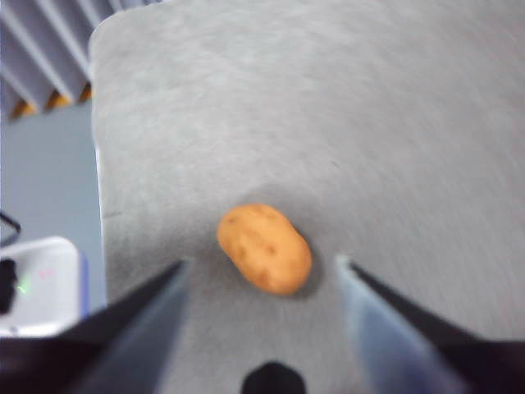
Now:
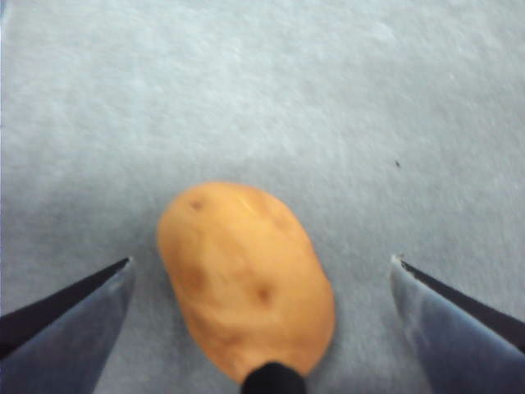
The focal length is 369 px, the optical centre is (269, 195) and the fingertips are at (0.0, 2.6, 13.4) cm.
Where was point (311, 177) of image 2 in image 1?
[287, 187]
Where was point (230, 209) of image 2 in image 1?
[245, 217]
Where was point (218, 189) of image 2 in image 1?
[238, 209]
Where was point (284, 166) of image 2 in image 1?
[271, 186]
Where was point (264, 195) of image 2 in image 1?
[260, 206]
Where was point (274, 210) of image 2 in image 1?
[266, 211]
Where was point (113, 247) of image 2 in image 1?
[198, 255]
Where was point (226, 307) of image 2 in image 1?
[257, 261]
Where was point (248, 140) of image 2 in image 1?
[247, 178]
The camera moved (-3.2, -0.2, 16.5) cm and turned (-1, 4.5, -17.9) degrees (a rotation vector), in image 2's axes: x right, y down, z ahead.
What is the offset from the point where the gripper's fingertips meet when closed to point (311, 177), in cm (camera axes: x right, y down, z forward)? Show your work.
In image 1: (287, 187)
Lens distortion: small
Corrected for the turn = (287, 187) rotated by (1, -4.5, 17.9) degrees = (261, 182)
Disparity in x = 261 - 311 = -50 px
Pixels from centre = 261 - 269 = -8 px
Depth = (focal length * move right - pixels from centre * move ahead) / disparity = (369 * (-3.2) - (-8) * 16.5) / (-50) = (-1180.8 - (-132)) / (-50) = -1048.8 / (-50) = 21.0 cm
Right of the camera = (x - centre x) * depth / focal length = (311 - 269) * 21.0 / 369 = 2.4 cm
Down from the camera = (y - centre y) * depth / focal length = (177 - 195) * 21.0 / 369 = -1.0 cm
From the fingertips = (right, down, depth) - fingertips = (2.4, -1.0, 21.0) - (0.0, 2.6, 13.4) = (2.4, -3.6, 7.6) cm
Would the fingertips close on that exact spot? no
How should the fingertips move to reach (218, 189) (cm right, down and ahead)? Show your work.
In image 1: (238, 209)
Lens distortion: small
Corrected for the turn = (238, 209) rotated by (1, -4.5, 17.9) degrees = (207, 188)
Disparity in x = 207 - 218 = -11 px
Pixels from centre = 207 - 269 = -62 px
Depth = (focal length * move right - pixels from centre * move ahead) / disparity = (369 * (-3.2) - (-62) * 16.5) / (-11) = (-1180.8 - (-1023)) / (-11) = -157.8 / (-11) = 14.3 cm
Right of the camera = (x - centre x) * depth / focal length = (218 - 269) * 14.3 / 369 = -2.0 cm
Down from the camera = (y - centre y) * depth / focal length = (189 - 195) * 14.3 / 369 = -0.2 cm
From the fingertips = (right, down, depth) - fingertips = (-2.0, -0.2, 14.3) - (0.0, 2.6, 13.4) = (-2.0, -2.8, 0.9) cm
Would the fingertips close on that exact spot? no
